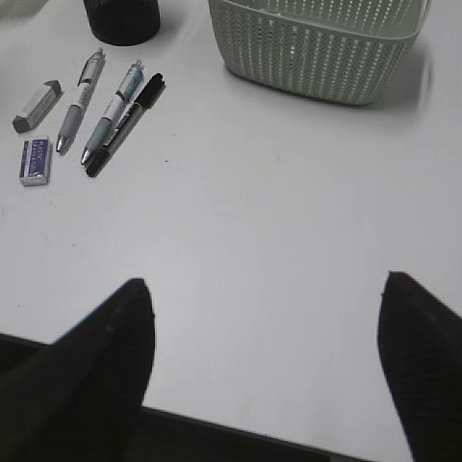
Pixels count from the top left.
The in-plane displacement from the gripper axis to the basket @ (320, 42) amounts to 5.2 cm to the right and 3.7 cm up.
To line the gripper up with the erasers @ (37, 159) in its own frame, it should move 19.5 cm to the left and 5.4 cm down.
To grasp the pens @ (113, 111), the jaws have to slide left.
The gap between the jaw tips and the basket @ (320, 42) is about 35.2 cm.
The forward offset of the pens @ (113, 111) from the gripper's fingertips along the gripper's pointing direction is 35.5 cm.
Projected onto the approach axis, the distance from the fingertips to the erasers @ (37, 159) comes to 29.9 cm.
